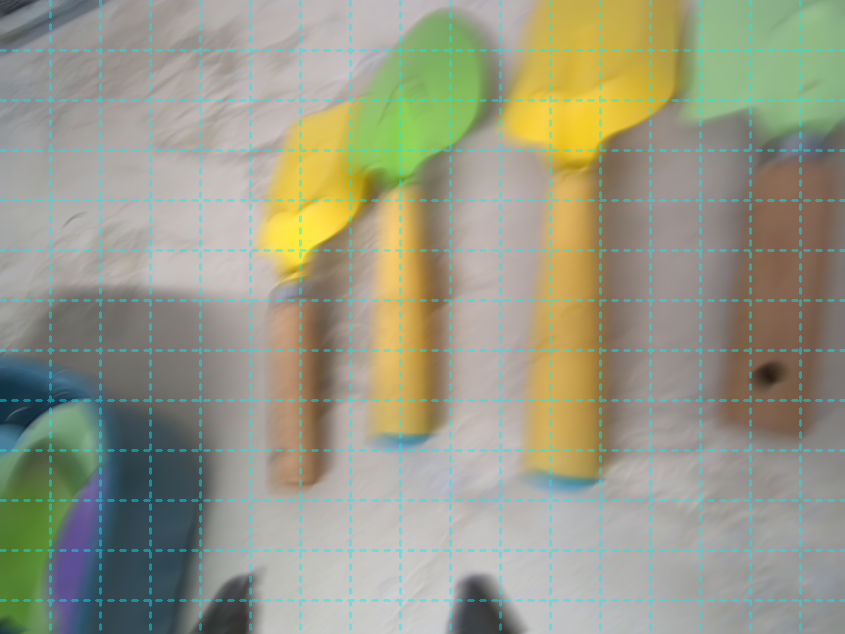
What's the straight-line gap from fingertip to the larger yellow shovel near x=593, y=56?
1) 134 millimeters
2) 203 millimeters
2

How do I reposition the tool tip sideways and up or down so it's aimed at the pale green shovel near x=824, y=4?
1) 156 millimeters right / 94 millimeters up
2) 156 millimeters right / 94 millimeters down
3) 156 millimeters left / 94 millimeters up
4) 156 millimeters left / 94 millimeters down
1

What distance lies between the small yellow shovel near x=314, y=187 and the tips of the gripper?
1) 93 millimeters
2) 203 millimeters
2

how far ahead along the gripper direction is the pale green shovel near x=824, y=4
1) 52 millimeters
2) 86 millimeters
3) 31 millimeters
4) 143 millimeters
4

